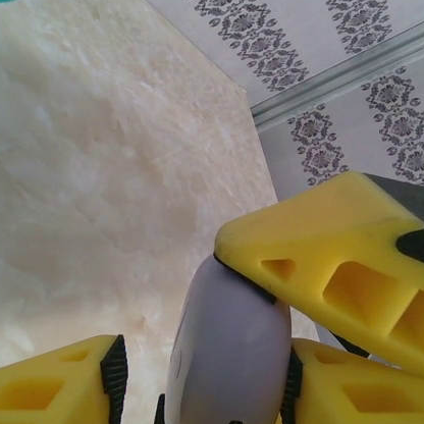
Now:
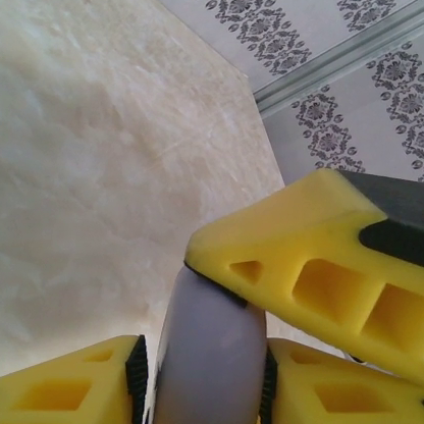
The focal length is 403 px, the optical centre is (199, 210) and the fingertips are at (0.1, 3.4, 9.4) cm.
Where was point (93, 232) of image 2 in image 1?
[95, 247]
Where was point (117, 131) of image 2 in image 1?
[120, 147]
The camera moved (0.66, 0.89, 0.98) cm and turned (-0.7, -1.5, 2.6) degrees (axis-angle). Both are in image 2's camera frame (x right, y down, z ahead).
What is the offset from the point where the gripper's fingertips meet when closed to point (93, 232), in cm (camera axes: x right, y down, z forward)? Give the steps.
Match in image 1: (95, 247)
Lens distortion: small
With the camera's turn undone = (95, 247) rotated by (0.7, 1.5, -2.6) degrees = (108, 246)
Shift in x = 108 - 93 = 15 px
Pixels from centre = 108 - 199 = -91 px
Depth = (focal length * move right - pixels from centre * move ahead) / shift = (403 * 0.66 - (-91) * 0.98) / 15 = (265.98 - (-89.18)) / 15 = 355.16 / 15 = 23.7 cm
Right of the camera = (x - centre x) * depth / focal length = (93 - 199) * 23.7 / 403 = -6.2 cm
Down from the camera = (y - centre y) * depth / focal length = (232 - 210) * 23.7 / 403 = 1.3 cm
From the fingertips = (right, down, depth) - fingertips = (-6.2, 1.3, 23.7) - (0.1, 3.4, 9.4) = (-6.3, -2.1, 14.3) cm
Would the fingertips close on that exact spot? no
